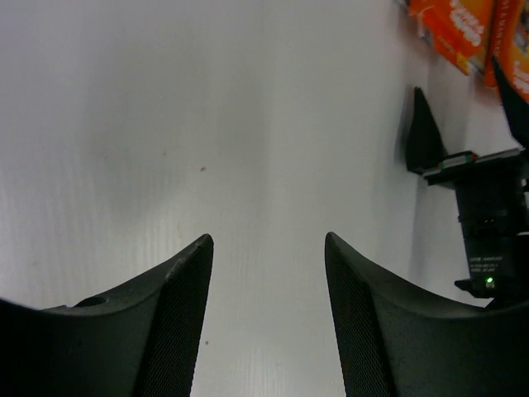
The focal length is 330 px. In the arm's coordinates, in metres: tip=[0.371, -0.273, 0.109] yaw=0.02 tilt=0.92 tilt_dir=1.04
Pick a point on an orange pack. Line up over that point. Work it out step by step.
Orange pack: at (455, 26)
Going straight down, the gripper lands at: (189, 210)
Gap right in the picture ≈ 0.256 m
Gap up in the picture ≈ 0.161 m
Picture right, in the arm's axes = (cos(yaw), sin(yaw)) = (cos(0.02), sin(0.02)) = (1.000, 0.020)
Picture up, in the arm's axes = (-sin(yaw), cos(yaw)) = (-0.020, 1.000)
Move = gap right × picture right + gap up × picture up = 0.256 × (1.000, 0.020) + 0.161 × (-0.020, 1.000) = (0.253, 0.166) m
Goal = tip + move = (0.371, -0.273) + (0.253, 0.166) = (0.624, -0.107) m
Distance to move = √(0.253² + 0.166²) = 0.303 m
Lined up before the move (within 0.02 m)? 0.303 ≥ 0.02, so no
